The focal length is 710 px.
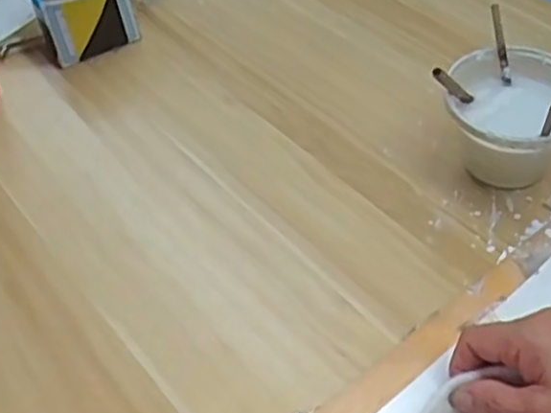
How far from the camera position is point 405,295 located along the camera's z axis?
507mm

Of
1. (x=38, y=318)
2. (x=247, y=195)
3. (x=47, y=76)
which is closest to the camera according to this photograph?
(x=38, y=318)

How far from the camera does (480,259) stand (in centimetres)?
51.8

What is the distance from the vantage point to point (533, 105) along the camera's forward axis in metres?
0.55

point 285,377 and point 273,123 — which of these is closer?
point 285,377

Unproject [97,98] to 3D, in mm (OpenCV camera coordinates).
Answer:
(-165, -102, 679)

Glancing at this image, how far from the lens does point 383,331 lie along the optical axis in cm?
48.9

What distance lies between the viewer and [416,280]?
515 mm

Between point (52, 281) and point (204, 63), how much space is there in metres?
0.27

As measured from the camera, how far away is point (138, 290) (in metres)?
0.53

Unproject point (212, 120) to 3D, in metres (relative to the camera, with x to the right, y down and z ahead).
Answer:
(-0.056, -0.078, 0.644)

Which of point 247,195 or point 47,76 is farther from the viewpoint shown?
point 47,76

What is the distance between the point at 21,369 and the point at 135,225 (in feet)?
0.42

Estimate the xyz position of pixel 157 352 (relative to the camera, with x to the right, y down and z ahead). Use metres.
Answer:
(-0.078, 0.097, 0.501)

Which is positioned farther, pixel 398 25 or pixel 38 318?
pixel 398 25

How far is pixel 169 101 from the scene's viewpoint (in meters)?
0.66

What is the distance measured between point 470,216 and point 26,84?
0.43 metres

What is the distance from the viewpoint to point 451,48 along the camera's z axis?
2.275 ft

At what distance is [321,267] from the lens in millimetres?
531

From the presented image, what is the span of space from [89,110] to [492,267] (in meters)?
0.39

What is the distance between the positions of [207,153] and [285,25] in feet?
0.62

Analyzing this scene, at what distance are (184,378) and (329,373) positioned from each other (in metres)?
0.10

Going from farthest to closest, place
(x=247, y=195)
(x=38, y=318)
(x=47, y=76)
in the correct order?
(x=47, y=76) → (x=247, y=195) → (x=38, y=318)
